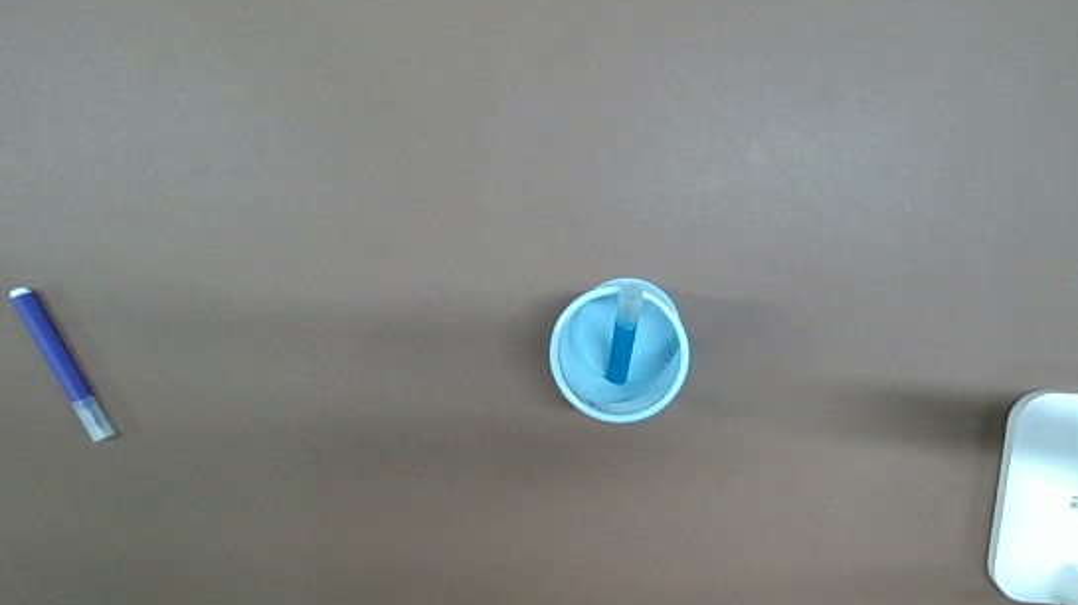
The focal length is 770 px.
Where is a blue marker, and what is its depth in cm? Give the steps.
Location: (24, 299)
Endpoints: (17, 286), (106, 438)
Size in the image = √((106 - 17)² + (438 - 286)²) = 176 px
True size ≈ 13.4 cm
Depth = focal length · true size / size in the image = 770 · 13.4 / 176 = 58.6 cm
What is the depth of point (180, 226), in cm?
58.8
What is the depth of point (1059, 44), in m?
0.538
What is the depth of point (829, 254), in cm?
57.1
